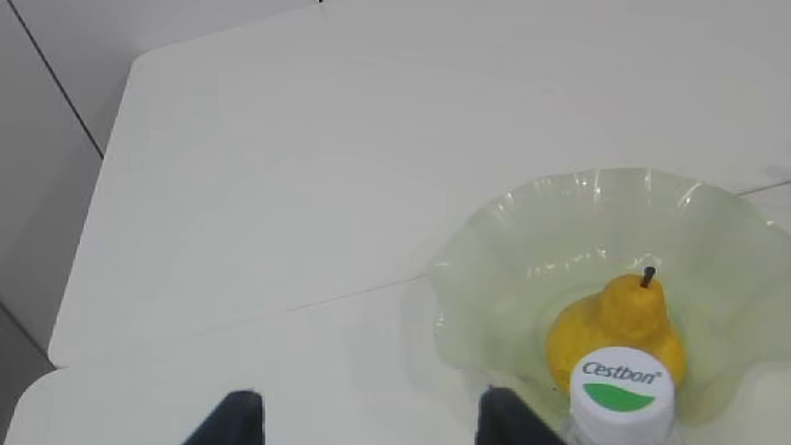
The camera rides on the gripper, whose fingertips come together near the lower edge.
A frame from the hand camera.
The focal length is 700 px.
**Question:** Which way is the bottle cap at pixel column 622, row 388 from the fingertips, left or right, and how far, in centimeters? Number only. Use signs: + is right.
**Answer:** 8.3

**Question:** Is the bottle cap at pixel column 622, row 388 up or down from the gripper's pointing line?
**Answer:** down

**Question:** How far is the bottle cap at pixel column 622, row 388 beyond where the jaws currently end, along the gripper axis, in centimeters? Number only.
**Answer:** 9.6

